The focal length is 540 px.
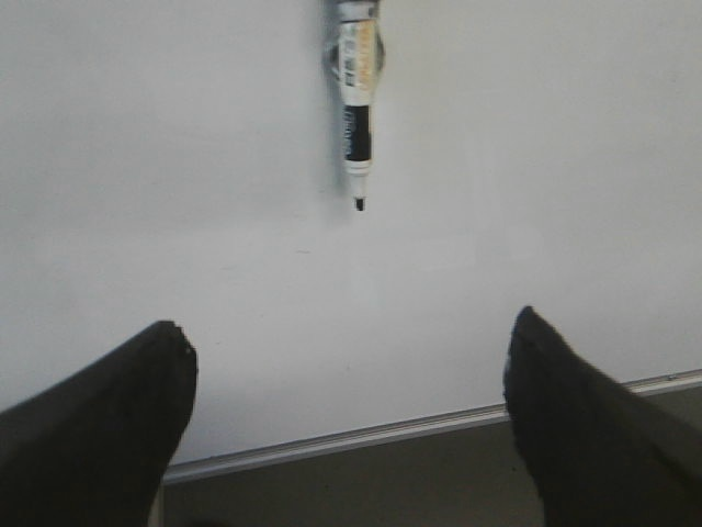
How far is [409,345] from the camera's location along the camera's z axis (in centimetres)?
37.2

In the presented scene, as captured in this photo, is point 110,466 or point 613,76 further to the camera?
point 613,76

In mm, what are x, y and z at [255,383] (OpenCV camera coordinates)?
(-66, 99, 368)

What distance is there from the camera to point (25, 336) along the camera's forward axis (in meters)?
0.325

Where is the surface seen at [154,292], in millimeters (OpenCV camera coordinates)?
(-119, 32, 324)

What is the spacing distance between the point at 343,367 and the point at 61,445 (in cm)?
31.1

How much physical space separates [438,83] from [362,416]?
243mm

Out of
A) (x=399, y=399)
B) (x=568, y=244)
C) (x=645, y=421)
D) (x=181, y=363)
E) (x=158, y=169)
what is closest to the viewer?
(x=645, y=421)

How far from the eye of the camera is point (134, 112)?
273mm

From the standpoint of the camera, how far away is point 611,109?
308 millimetres

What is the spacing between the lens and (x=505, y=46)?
28.3 cm

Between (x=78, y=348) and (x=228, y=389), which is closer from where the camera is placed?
(x=78, y=348)

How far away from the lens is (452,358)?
383 mm

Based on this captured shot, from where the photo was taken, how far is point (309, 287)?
0.338 m

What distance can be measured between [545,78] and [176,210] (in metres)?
0.216

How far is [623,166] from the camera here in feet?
1.074

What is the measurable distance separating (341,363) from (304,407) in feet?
0.151

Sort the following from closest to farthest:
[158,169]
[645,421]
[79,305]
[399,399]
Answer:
[645,421] → [158,169] → [79,305] → [399,399]

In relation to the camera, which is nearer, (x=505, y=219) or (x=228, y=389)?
(x=505, y=219)

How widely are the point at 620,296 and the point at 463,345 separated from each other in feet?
0.372

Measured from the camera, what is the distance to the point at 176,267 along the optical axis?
0.319 metres

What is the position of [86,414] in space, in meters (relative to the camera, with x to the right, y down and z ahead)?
(-0.037, 0.024, 0.075)

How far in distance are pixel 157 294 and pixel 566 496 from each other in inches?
11.13
